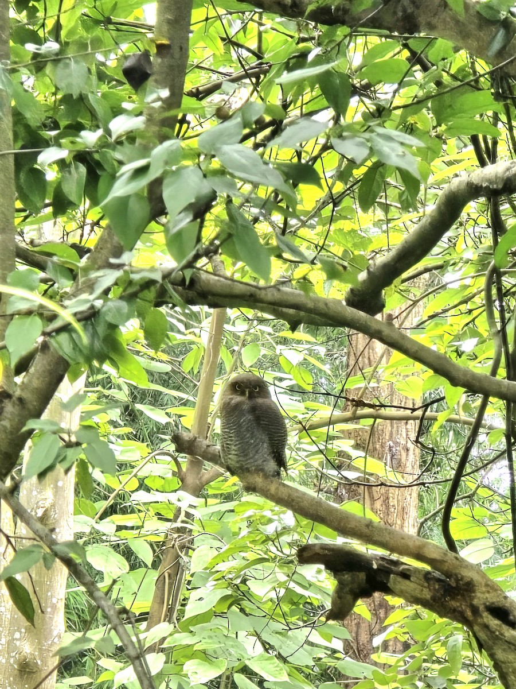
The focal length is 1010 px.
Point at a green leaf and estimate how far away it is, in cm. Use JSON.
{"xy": [248, 243], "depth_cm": 140.5}
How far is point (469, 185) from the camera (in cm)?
181.5
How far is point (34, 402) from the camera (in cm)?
162.9
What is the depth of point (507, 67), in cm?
181.4
